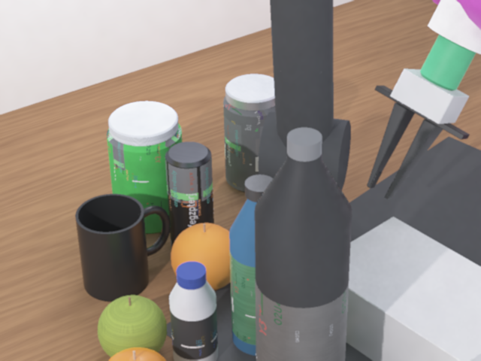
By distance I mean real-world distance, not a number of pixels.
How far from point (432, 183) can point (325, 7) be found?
16.45 inches

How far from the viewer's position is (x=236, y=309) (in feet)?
3.840

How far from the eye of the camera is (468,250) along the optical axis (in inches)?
52.51

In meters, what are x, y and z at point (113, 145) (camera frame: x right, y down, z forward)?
(-0.148, -0.041, 1.311)

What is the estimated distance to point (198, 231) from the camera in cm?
125.3

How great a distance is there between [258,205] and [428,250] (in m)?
0.284

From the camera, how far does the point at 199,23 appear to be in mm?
1743

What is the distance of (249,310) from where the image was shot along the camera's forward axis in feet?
3.795

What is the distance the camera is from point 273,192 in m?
0.984

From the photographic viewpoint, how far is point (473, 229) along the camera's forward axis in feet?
4.484

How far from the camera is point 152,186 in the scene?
1326mm

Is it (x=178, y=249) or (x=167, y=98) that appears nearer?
(x=178, y=249)

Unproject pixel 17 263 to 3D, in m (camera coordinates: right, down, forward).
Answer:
(-0.264, 0.099, 1.328)

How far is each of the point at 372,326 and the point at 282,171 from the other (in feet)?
0.847

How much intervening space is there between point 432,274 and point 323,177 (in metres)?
0.262

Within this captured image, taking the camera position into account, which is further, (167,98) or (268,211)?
(167,98)

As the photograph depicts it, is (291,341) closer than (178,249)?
Yes
